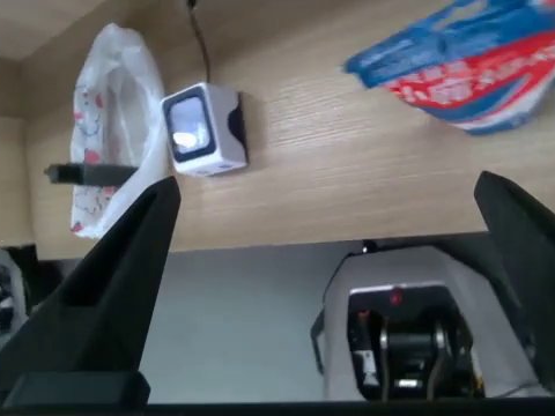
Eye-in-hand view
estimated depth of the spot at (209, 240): 59 cm
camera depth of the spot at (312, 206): 48 cm
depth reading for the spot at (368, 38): 43 cm
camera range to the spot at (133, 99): 68 cm
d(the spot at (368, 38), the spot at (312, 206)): 21 cm
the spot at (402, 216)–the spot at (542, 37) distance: 22 cm
